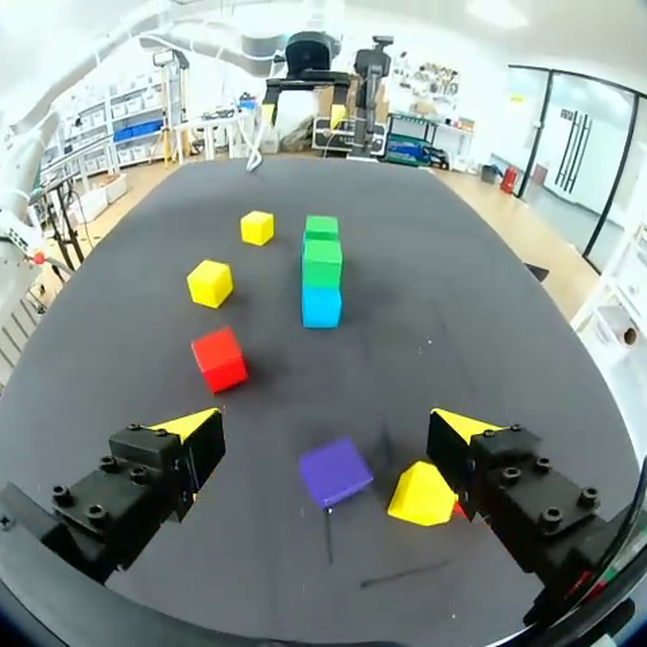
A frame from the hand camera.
Question: How far should the green cube at (322,255) move left/right, up/down and forward/back, in the camera's frame, to reach where the small red cube at (217,351) is? In centimetres, please. Positive means right and up and forward.
Answer: (-7.0, -7.2, -4.2)

Question: If the robot picked up the green cube at (322,255) and set it down at the purple cube at (334,471), would the object move farther from the camera or closer to the camera?
Answer: closer

Question: When the small red cube at (217,351) is moved to the purple cube at (334,471), is the motion up or down in the image?
Answer: down

Question: I'm trying to figure out the layout here. Is the green cube at (322,255) on the left or the right of the yellow cube at (209,282) in the photo?
Answer: right

Question: Would a finger opening of 6 cm be too small for the green cube at (322,255)? True or false?
Answer: false

